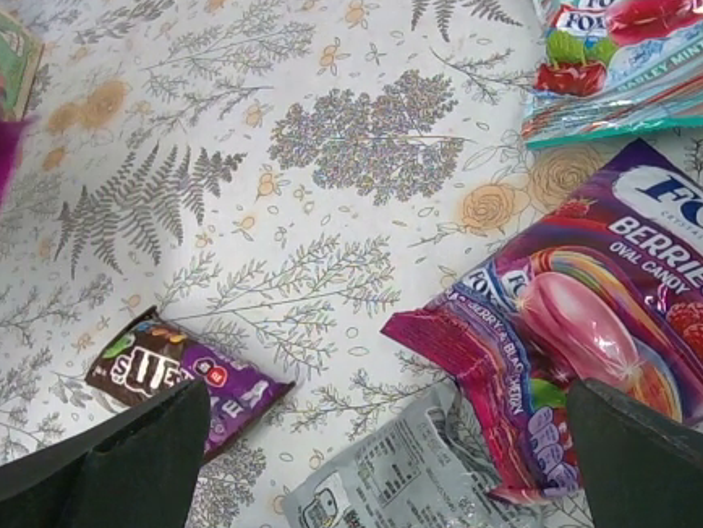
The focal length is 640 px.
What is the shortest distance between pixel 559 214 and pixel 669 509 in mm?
184

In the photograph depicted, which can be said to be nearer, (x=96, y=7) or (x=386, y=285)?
(x=386, y=285)

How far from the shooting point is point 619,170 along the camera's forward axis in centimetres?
27.0

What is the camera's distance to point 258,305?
1.174 ft

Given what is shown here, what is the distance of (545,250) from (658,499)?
0.16 m

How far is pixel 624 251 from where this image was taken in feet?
0.76

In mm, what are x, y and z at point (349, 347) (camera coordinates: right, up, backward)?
(-1, -43, -321)

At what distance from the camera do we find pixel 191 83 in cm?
47.1

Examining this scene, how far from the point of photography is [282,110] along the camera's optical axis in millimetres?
418

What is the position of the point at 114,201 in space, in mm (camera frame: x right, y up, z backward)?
(-163, 42, -453)

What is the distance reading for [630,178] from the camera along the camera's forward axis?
262mm

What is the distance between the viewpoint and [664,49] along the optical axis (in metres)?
0.28

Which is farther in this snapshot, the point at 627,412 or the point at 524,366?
the point at 524,366

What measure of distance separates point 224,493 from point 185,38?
0.34 meters

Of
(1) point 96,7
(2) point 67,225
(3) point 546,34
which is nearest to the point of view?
(3) point 546,34

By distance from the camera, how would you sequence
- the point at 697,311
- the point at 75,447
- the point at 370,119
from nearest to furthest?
the point at 75,447 → the point at 697,311 → the point at 370,119

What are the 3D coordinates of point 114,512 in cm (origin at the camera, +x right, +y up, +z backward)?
(-3.7, -3.9, -9.9)

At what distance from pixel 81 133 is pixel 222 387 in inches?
11.18

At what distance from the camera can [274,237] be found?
1.228 feet

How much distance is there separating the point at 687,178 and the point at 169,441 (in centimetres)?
23.3

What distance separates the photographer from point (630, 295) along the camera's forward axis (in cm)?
21.9

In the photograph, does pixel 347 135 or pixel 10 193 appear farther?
pixel 10 193

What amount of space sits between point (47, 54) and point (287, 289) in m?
0.37
